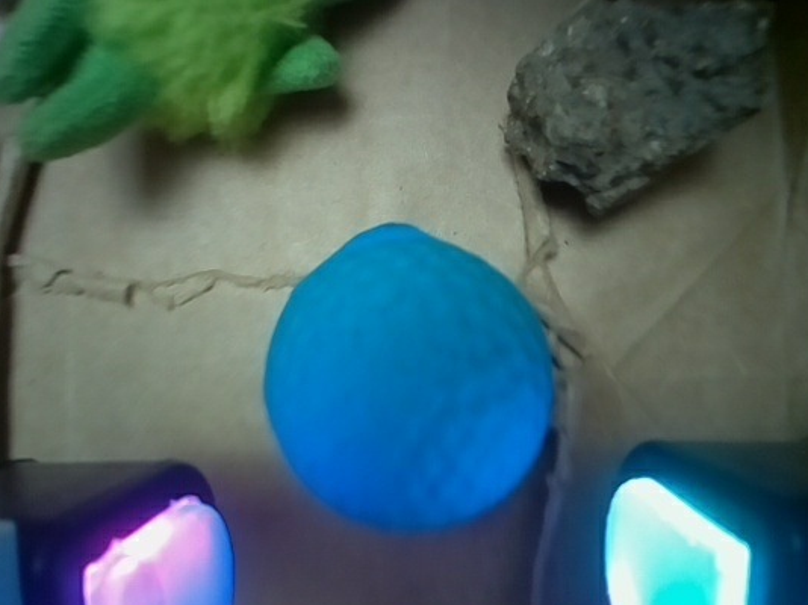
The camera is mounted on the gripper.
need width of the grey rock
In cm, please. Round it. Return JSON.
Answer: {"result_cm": 4}
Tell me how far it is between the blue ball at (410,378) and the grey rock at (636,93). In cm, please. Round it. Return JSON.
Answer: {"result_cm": 5}
